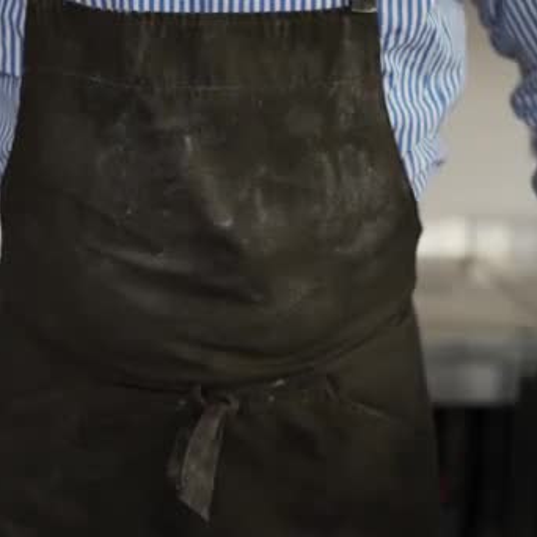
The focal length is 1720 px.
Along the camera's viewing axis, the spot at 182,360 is 1.33 m out.
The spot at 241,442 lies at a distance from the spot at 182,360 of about 0.09 m.
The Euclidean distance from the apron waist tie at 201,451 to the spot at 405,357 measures 0.21 m.
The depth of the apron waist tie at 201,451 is 1.34 m.
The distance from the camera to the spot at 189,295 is 1.33 m.
